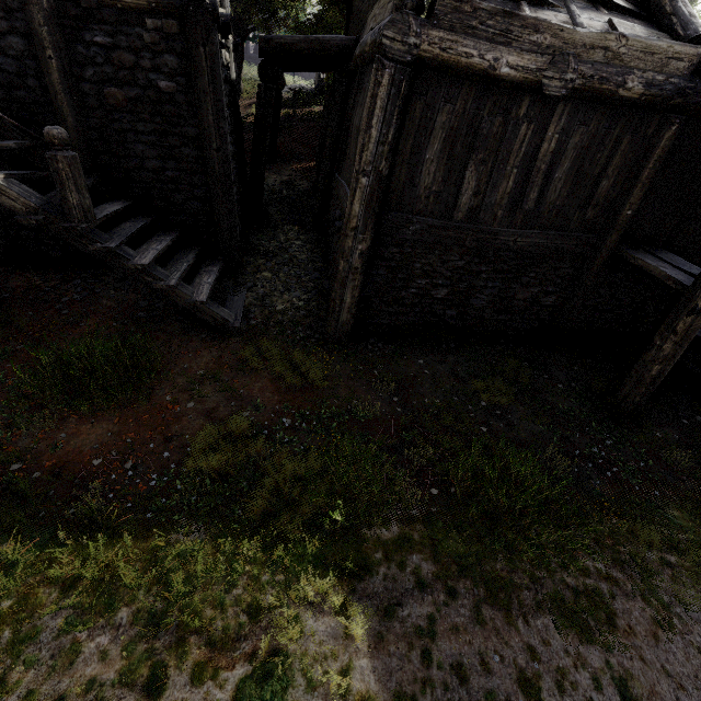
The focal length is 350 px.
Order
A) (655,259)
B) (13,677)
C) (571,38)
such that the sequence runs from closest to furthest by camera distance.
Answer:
(13,677)
(571,38)
(655,259)

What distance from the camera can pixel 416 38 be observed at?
4918mm

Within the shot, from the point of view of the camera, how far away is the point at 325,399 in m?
5.99

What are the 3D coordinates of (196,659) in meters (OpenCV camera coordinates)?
(-1.32, 2.65, 3.00)

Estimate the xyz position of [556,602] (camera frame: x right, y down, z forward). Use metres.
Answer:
(2.15, 2.63, 3.65)

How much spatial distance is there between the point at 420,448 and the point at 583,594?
7.85 ft

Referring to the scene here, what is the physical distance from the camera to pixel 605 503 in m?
4.78

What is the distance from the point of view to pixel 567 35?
5156 mm

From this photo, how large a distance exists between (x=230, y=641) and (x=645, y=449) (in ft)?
21.6

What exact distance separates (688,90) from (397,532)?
26.4ft

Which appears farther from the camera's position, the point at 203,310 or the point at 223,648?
the point at 203,310

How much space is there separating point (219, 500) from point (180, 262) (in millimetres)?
5037

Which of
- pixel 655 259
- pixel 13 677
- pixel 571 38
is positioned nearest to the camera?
pixel 13 677

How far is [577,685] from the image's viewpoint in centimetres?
315

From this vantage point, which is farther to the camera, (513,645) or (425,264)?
(425,264)

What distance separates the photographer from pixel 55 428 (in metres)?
4.88

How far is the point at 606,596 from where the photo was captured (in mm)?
3762

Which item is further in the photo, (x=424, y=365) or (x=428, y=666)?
(x=424, y=365)

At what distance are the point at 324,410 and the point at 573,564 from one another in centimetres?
370

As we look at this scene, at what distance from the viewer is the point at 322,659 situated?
10.1 feet

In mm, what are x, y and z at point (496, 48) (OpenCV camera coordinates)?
(2123, -4382, 5090)

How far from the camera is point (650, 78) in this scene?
546 centimetres

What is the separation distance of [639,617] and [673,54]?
25.5 feet
